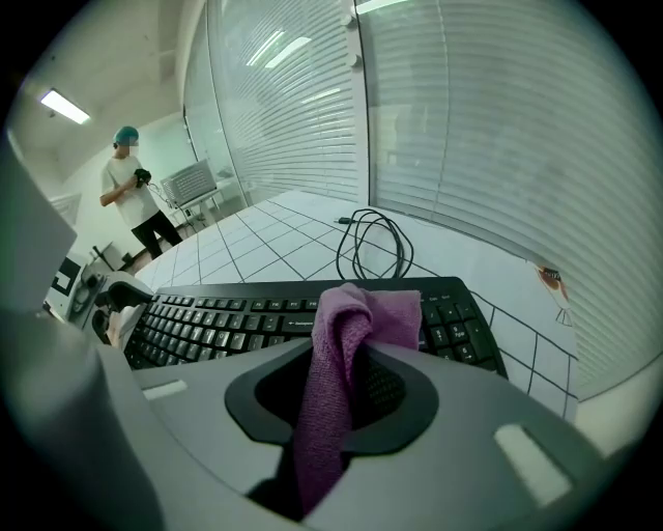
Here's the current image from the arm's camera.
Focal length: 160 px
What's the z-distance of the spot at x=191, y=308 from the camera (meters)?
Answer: 0.155 m
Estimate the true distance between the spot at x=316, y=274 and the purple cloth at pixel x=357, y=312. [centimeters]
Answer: 12.4 cm
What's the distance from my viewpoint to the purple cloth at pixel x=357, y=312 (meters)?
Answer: 0.097 m
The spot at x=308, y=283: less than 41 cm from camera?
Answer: yes
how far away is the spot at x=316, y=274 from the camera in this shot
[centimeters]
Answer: 21.3 cm
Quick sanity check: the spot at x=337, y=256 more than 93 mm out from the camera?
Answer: yes
